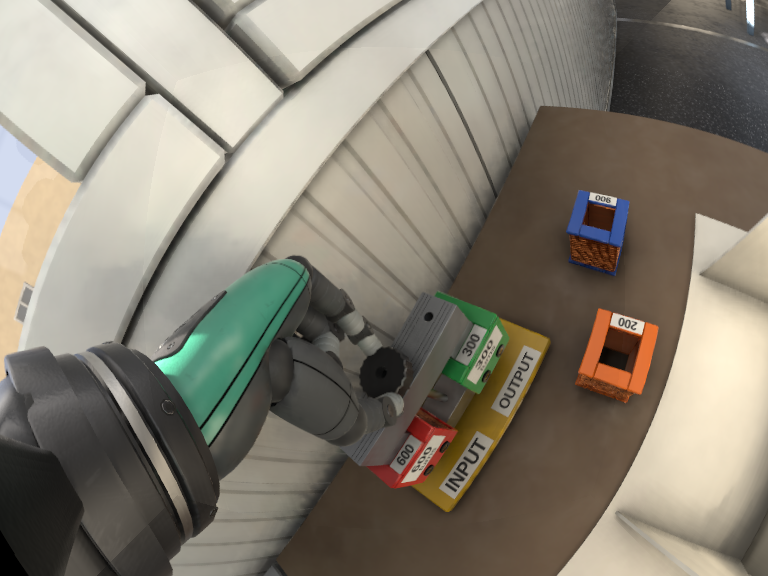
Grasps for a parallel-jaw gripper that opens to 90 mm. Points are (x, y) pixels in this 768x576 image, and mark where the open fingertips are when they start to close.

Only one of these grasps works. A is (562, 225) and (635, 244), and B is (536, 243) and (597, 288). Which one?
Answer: A

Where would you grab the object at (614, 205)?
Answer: [[565, 225], [632, 243]]

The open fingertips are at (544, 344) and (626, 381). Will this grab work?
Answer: No

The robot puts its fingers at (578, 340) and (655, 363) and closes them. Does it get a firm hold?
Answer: Yes

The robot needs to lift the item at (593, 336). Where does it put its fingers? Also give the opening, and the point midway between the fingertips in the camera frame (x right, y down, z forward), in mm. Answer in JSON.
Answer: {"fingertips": [[576, 346], [653, 371]], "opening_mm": 80, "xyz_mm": [202, 62, 210]}

